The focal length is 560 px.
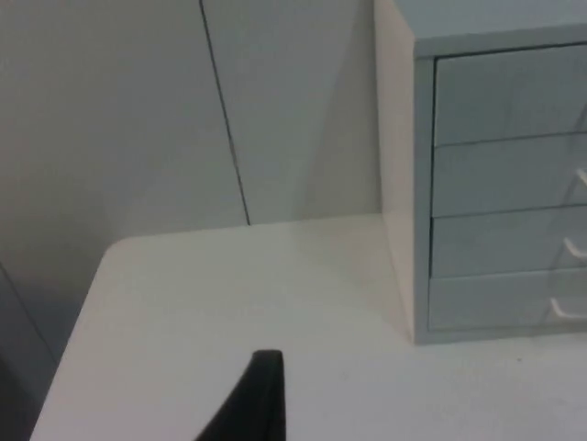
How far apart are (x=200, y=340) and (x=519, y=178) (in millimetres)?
389

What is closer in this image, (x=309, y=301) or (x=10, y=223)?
(x=309, y=301)

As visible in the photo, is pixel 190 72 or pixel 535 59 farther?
pixel 190 72

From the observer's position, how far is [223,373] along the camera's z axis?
0.614 metres

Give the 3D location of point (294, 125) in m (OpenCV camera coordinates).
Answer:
(-0.003, -0.141, 0.752)

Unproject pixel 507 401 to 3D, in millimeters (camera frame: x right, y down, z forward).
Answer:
(204, 165, 549)

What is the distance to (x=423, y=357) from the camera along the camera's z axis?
0.603 m

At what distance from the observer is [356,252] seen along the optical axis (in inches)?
30.12

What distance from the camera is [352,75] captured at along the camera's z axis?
71.6 centimetres

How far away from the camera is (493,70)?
17.10 inches

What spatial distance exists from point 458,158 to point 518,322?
21.8 cm

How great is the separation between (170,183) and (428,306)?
0.410 metres

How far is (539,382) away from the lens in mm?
562

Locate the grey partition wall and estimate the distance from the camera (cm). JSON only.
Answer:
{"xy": [184, 110], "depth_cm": 73.5}

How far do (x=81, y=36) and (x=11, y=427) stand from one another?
0.807m

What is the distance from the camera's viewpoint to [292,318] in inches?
26.49

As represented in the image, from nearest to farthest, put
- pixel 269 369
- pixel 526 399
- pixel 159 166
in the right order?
pixel 269 369
pixel 526 399
pixel 159 166

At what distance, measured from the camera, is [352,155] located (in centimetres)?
78.2
